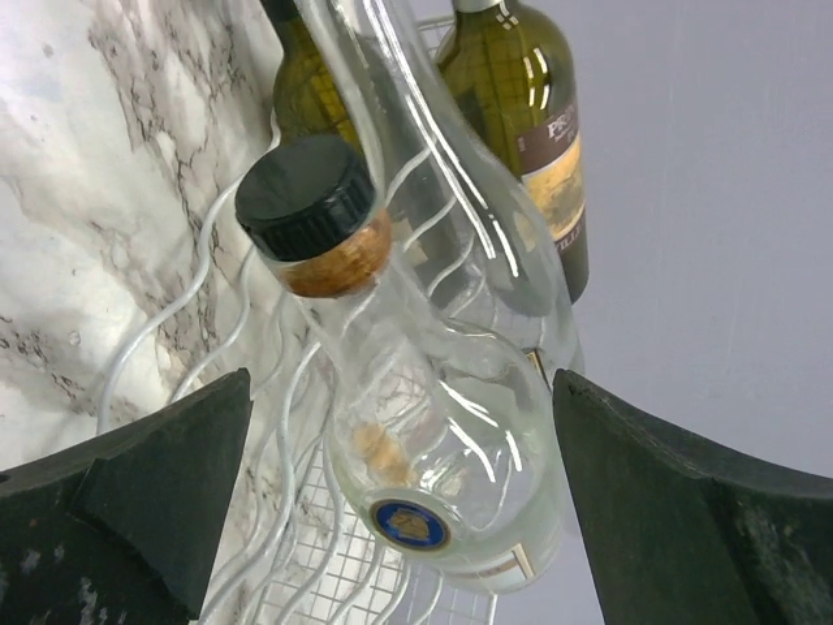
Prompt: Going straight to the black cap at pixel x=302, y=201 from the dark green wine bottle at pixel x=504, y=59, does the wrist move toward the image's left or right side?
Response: Left

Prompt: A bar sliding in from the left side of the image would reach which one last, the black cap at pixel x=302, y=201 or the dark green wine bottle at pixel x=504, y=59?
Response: The dark green wine bottle

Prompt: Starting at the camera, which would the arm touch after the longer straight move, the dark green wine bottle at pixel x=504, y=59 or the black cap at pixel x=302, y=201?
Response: The dark green wine bottle

